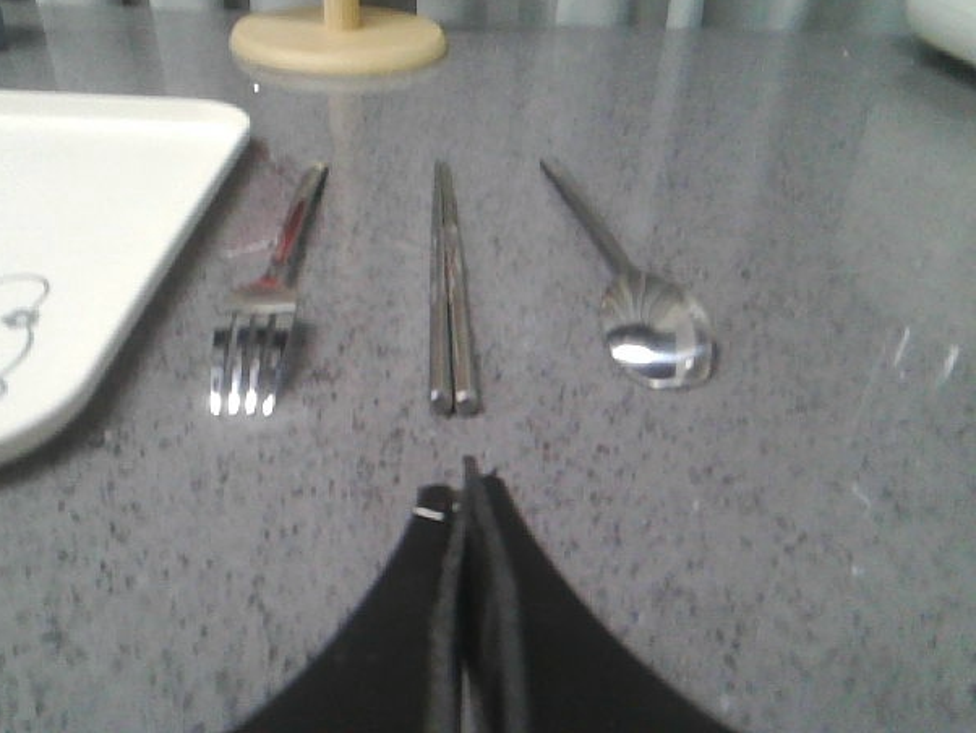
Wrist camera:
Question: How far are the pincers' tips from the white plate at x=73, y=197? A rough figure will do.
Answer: 0.29 meters

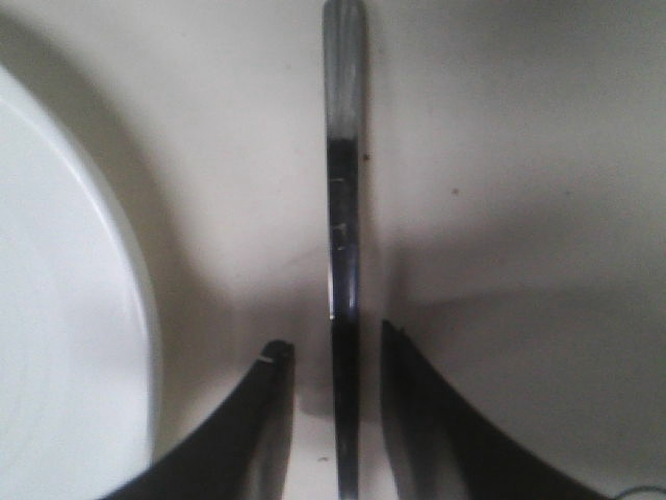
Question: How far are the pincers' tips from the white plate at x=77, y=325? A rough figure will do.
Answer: 0.07 meters

